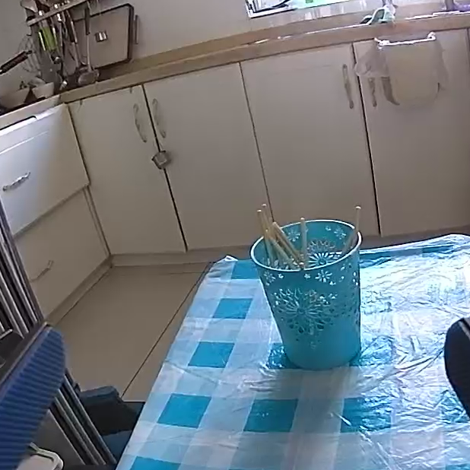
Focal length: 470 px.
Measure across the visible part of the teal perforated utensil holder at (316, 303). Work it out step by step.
Physical size ~ 15.8 cm
Edges: (306, 252), (345, 364)
Size in the image = sqrt((345 - 306)**2 + (364 - 252)**2) = 119 px
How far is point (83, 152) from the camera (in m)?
1.758
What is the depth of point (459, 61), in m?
1.303
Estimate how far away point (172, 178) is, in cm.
171.1
